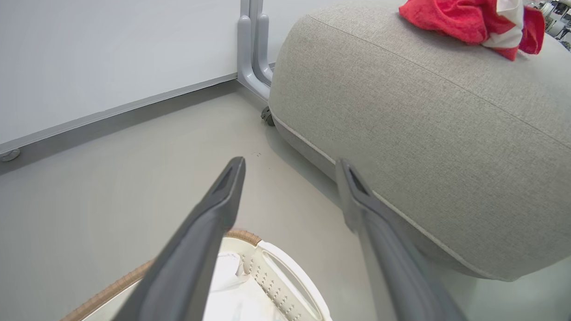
Operator: I want to know how far the grey post at 249,40 is from the camera. Tell me briefly.
Robot: The range from the camera to the grey post at 249,40 is 623 millimeters.
Operator: I want to know how far point 158,218 is from the camera. Tell me briefly.
Robot: The range from the camera to point 158,218 is 426 millimeters.
Operator: I want to know how far point 464,298 is from the camera. Tell me briefly.
Robot: The range from the camera to point 464,298 is 427 millimeters.
Operator: I want to know how far point 176,195 is from the camera. Tell me briefly.
Robot: The range from the camera to point 176,195 is 464 millimeters.
Operator: I want to know how far point 402,249 is from the camera. Tell me briefly.
Robot: The range from the camera to point 402,249 is 64 millimeters.
Operator: I want to know how far point 118,113 is from the camera. Tell me briefly.
Robot: The range from the camera to point 118,113 is 501 millimeters.
Operator: depth of point 336,222
Tell me briefly.
Robot: Along the camera's viewing axis, point 336,222 is 492 millimeters out.
Operator: How far is point 437,204 from where the picture was taken? Tell me briefly.
Robot: From the lens, point 437,204 is about 337 millimeters away.
